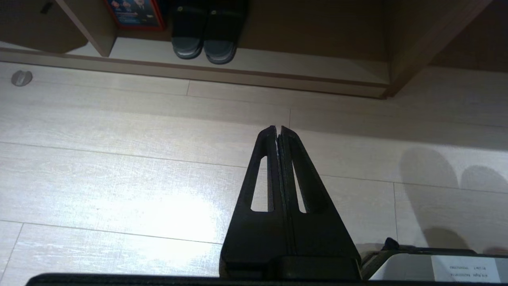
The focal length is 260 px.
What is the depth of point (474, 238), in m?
0.642
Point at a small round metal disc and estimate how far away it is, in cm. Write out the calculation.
Position in the image: (22, 76)
Opposite edges: (11, 77), (31, 79)
Size in pixels = sqrt((31 - 11)^2 + (79 - 77)^2) = 20 px
Real size: about 5.9 cm
Distance from the camera = focal length * real size / size in pixels = 260 * 5.9 / 20 = 76.7 cm
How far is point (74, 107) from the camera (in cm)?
73.6
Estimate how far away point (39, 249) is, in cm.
61.1
